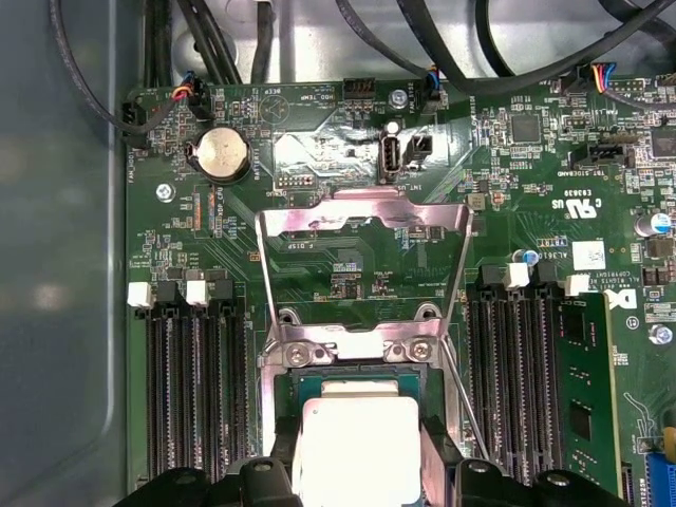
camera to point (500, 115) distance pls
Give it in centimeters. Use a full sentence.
Point (500, 115) lies at roughly 17.1 cm from the camera.
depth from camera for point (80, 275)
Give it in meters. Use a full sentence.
Seen from the camera, point (80, 275) lies at a depth of 0.140 m.
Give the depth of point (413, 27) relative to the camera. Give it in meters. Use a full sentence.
Relative to the camera, point (413, 27) sits at a depth of 0.128 m.
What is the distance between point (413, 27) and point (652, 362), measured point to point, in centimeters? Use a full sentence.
The real-world distance between point (413, 27) and point (652, 362) is approximately 15.6 cm.
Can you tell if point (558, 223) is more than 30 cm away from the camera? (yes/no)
no
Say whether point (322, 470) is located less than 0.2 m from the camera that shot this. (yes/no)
yes
